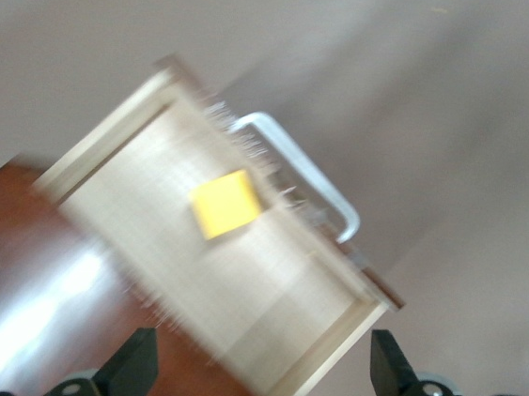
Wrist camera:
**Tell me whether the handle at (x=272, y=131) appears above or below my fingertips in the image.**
above

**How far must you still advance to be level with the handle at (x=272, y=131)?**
14.4 in

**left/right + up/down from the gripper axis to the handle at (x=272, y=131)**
left by 0.4 in, up by 5.7 in

